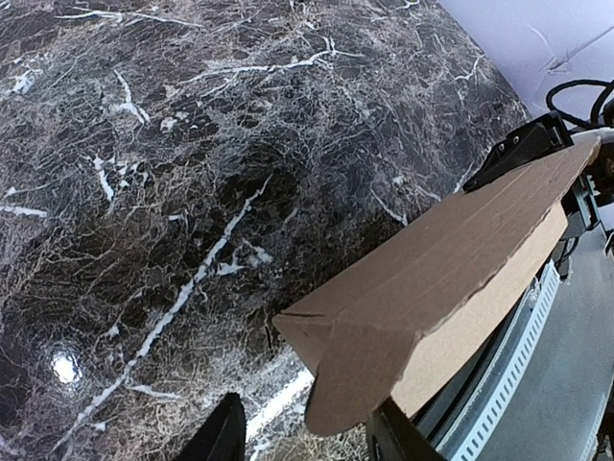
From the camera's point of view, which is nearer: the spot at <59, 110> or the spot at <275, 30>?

The spot at <59, 110>

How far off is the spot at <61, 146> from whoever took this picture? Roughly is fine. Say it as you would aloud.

Two hundred twelve millimetres

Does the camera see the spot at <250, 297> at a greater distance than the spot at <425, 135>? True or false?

False

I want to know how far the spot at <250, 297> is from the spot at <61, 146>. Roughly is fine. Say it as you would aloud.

One hundred ninety-seven millimetres

